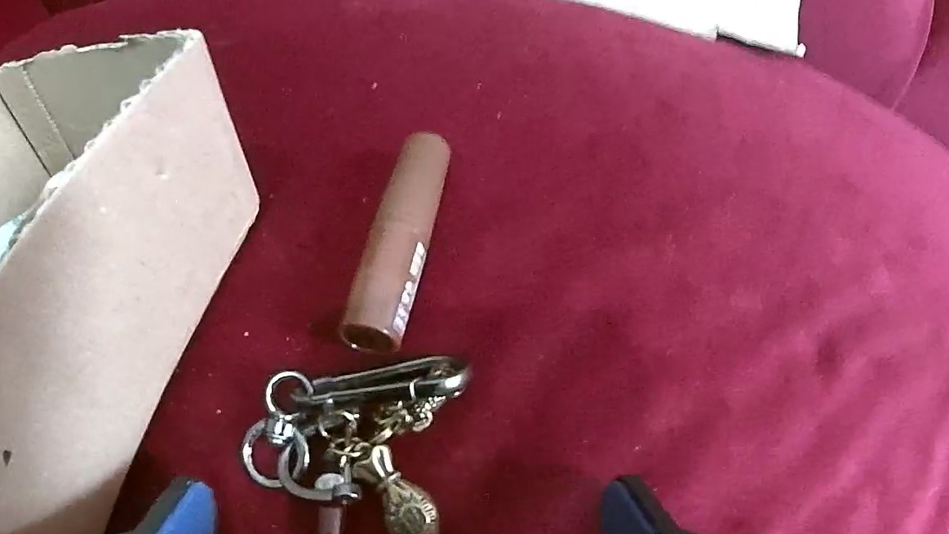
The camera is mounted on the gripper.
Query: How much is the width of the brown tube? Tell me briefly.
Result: Width-wise, the brown tube comes in at 1.6 cm.
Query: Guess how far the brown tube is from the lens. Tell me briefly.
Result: In this image, the depth of the brown tube is roughly 12.3 cm.
